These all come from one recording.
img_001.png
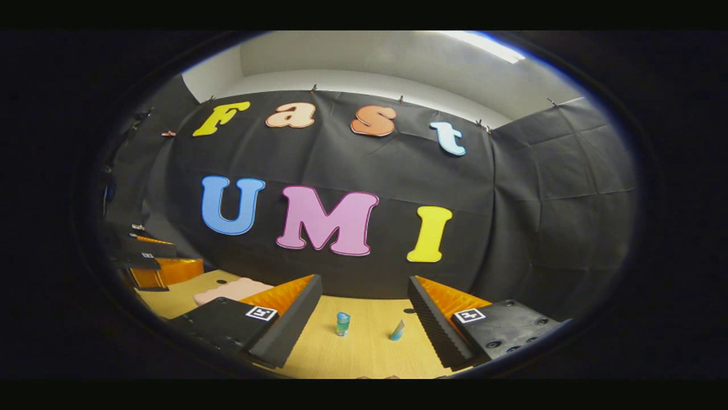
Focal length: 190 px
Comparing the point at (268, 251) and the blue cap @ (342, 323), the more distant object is the point at (268, 251).
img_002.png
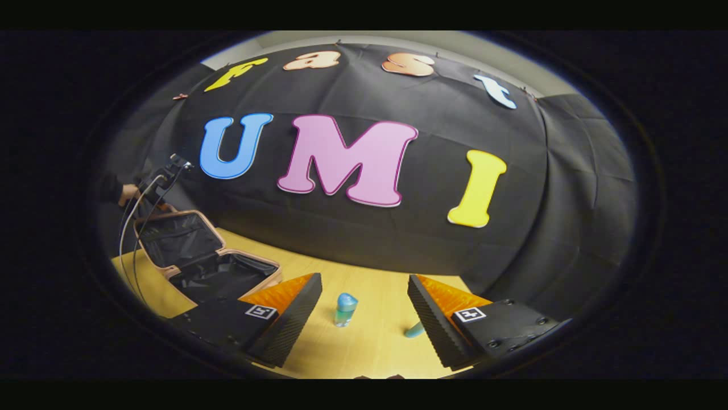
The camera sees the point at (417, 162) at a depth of 0.50 m.
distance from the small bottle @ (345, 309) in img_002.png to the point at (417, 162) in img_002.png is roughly 0.46 m
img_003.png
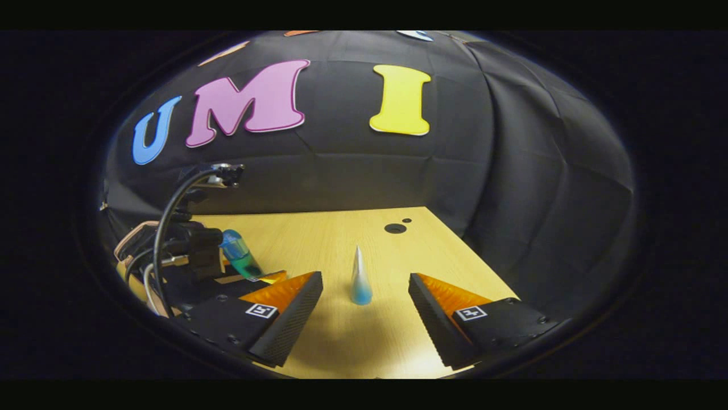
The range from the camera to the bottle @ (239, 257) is 0.20 m.
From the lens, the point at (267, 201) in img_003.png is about 0.49 m away.
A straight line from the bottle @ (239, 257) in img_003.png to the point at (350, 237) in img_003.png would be 0.26 m long.
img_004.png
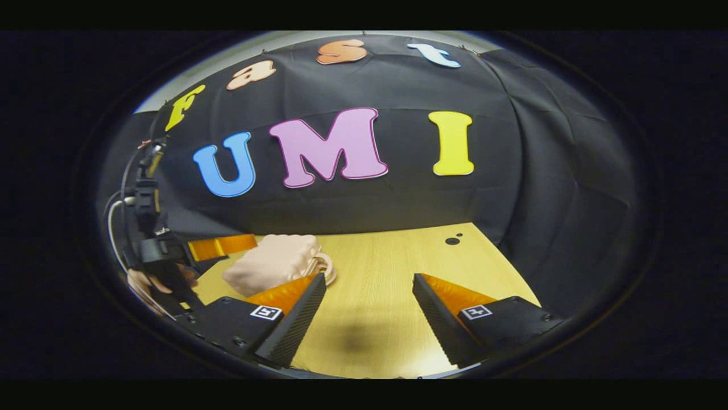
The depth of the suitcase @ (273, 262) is 0.43 m.
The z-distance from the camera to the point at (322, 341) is 0.29 m.
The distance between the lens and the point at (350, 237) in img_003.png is 0.42 m.
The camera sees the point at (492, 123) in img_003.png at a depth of 0.49 m.
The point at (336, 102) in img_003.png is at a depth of 0.38 m.
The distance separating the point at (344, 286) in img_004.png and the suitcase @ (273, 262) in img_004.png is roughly 0.22 m.
